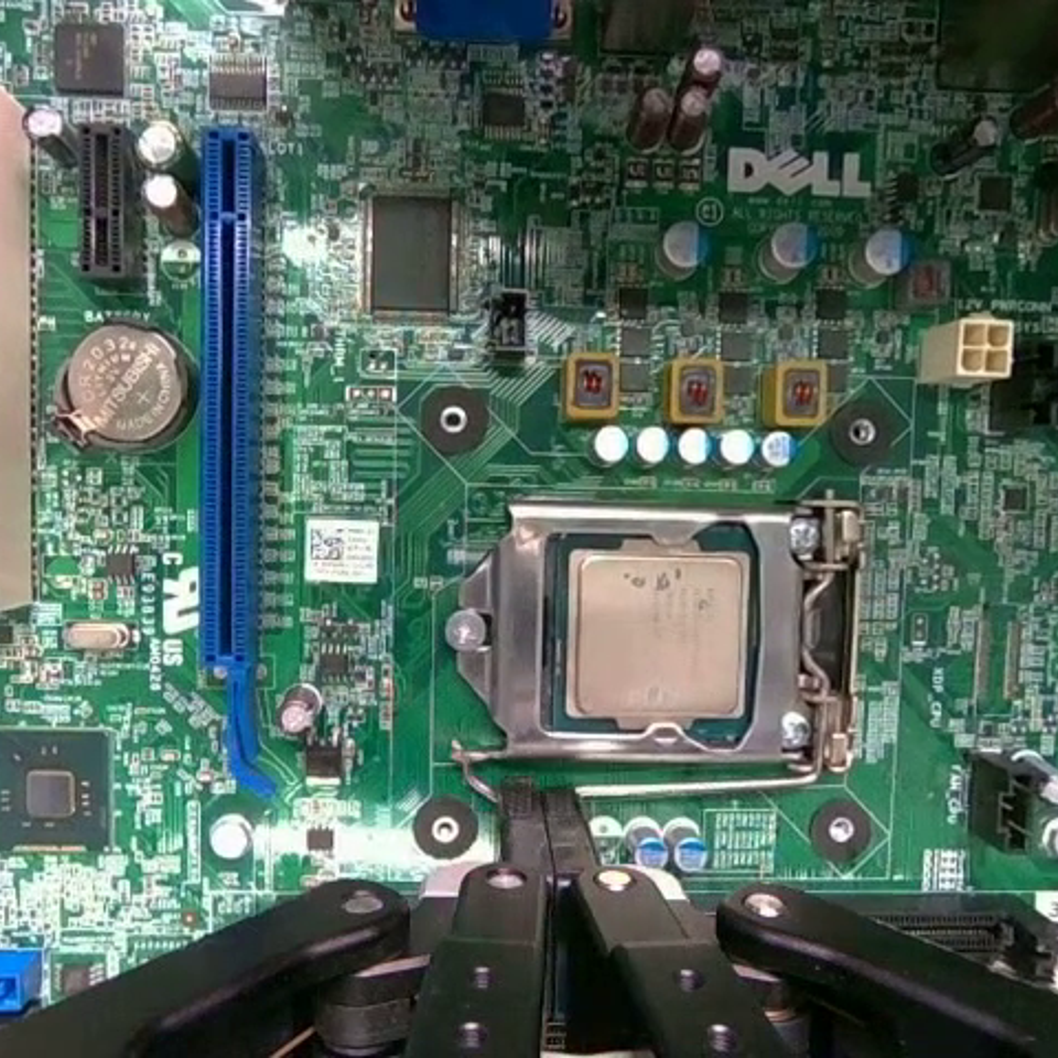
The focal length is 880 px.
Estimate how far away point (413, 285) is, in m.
0.156
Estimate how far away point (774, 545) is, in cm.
15.9
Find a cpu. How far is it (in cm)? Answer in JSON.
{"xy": [655, 635], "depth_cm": 15.6}
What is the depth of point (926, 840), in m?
0.167
